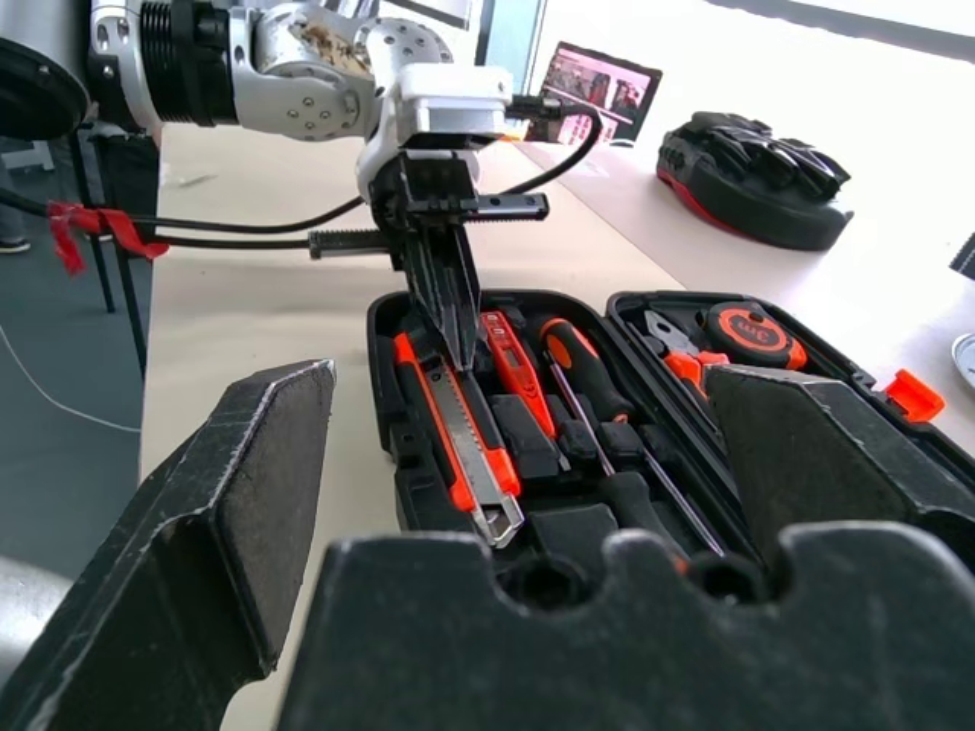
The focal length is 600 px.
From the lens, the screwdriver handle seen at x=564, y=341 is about 31.9 centimeters away.
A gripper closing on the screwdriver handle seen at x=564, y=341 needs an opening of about 1.9 centimeters.
